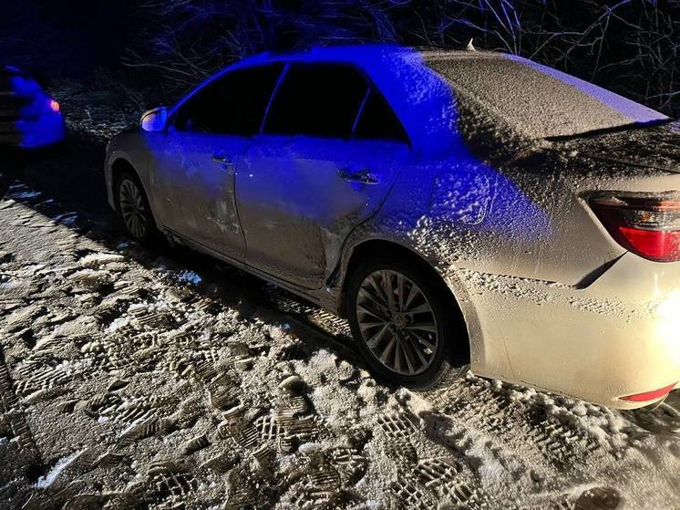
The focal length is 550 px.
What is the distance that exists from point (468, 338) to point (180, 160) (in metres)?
2.40

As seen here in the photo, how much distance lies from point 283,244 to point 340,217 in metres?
0.54

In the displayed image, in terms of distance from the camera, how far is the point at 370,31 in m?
9.50

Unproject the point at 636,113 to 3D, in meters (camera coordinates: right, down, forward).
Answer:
(1.53, -0.73, 2.86)

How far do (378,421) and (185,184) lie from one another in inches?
85.5

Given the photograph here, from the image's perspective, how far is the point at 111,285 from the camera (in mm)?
4047

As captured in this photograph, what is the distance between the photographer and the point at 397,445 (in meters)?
2.51

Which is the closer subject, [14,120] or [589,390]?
[589,390]

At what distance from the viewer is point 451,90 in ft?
8.74

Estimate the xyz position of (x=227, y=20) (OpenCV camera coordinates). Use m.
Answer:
(-2.38, -4.95, 11.69)

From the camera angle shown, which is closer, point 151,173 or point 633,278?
point 633,278

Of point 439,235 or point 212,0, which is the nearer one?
point 439,235

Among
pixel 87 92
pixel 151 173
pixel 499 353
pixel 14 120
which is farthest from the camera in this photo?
pixel 87 92

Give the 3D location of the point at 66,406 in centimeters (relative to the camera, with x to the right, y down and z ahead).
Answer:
(-137, 76, 277)

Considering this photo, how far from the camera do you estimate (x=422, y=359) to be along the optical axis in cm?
272

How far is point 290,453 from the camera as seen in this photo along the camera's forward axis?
8.09 ft

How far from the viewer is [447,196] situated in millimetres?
2379

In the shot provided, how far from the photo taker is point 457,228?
235 centimetres

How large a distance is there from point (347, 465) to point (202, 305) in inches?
70.0

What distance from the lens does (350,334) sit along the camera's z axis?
11.3 feet

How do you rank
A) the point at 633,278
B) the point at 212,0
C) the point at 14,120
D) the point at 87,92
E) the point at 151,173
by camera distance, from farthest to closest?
the point at 87,92
the point at 212,0
the point at 14,120
the point at 151,173
the point at 633,278

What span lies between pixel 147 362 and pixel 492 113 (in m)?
2.26

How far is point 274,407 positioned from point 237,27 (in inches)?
402
